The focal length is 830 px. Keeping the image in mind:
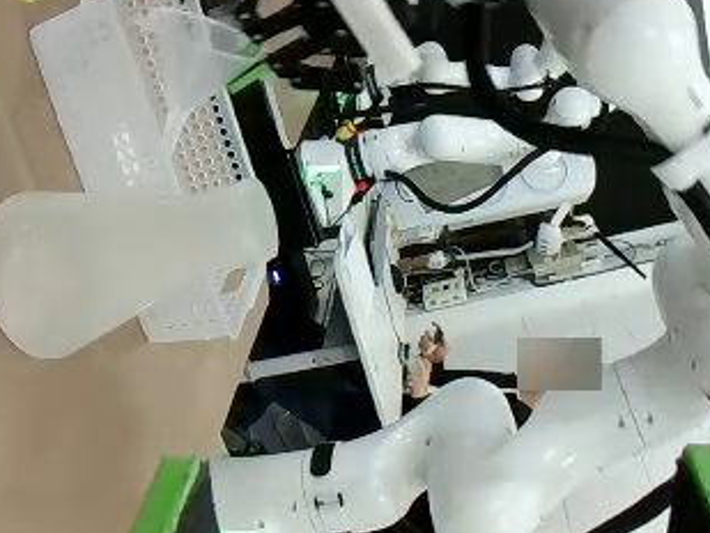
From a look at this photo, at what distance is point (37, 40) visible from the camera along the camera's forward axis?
0.554 metres

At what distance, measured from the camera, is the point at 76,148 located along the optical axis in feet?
1.931

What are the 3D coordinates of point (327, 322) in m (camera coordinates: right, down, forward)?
(-0.100, 0.200, 2.955)

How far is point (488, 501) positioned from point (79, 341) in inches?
19.67

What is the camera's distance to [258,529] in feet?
3.015

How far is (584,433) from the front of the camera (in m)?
0.835

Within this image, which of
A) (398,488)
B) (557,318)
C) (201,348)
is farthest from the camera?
(557,318)

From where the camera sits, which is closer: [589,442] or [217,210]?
[217,210]

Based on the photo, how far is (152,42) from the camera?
56.6 centimetres

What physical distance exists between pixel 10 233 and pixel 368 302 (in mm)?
1788

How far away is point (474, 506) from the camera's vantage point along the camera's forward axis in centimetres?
83.8

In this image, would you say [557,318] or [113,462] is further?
[557,318]

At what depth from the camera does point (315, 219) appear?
2.015 metres

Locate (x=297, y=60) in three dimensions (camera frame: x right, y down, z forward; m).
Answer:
(-0.045, -0.156, 0.619)

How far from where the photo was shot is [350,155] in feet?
6.631

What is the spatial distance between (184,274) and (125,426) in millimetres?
194

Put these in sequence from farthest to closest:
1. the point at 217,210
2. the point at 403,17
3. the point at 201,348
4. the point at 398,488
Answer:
the point at 398,488
the point at 201,348
the point at 403,17
the point at 217,210

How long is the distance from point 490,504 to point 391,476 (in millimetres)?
133

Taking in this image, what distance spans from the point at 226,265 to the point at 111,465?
19.9 cm

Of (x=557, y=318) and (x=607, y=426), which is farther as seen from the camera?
(x=557, y=318)

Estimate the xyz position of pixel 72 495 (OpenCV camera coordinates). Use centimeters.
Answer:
(-18.0, 14.4, 49.4)

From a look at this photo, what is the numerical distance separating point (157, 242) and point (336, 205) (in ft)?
5.314

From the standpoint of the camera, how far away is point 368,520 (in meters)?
0.924
